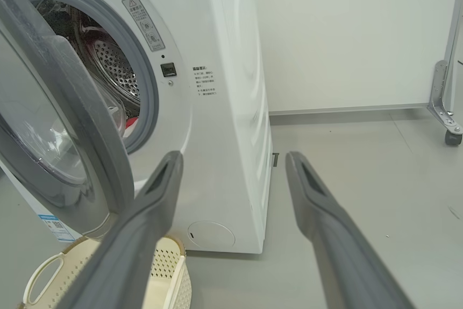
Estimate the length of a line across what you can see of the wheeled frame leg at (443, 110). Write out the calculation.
True size: about 23.3 cm
Opposite edges: (434, 72), (452, 144)
Size in the image = sqrt((452 - 434)^2 + (144 - 72)^2) = 74 px
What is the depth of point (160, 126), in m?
0.449
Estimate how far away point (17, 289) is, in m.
0.634
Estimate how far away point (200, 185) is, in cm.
48.3
